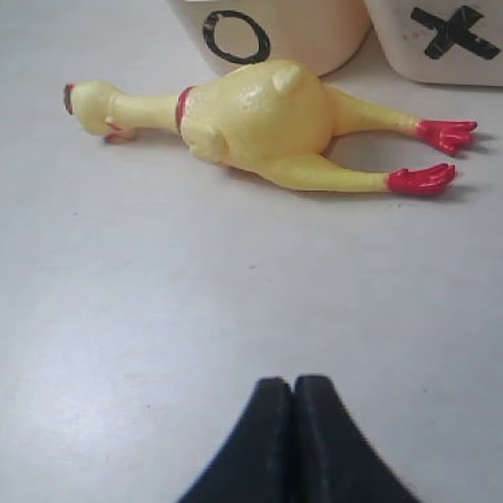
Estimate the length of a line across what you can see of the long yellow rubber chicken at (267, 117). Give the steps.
Real size ≈ 8.4 cm
Edges: (252, 173), (283, 60)
Size in the image = √((283 - 252)² + (173 - 60)²) = 117 px
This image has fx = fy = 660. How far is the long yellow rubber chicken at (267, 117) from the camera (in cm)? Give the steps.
Depth = focal length · real size / size in the image = 660 · 8.4 / 117 = 47.4 cm
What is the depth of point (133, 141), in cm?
60.8
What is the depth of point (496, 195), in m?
0.425
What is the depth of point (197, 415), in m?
0.409
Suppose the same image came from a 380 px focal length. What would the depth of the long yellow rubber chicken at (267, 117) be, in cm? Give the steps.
Depth = focal length · real size / size in the image = 380 · 8.4 / 117 = 27.3 cm
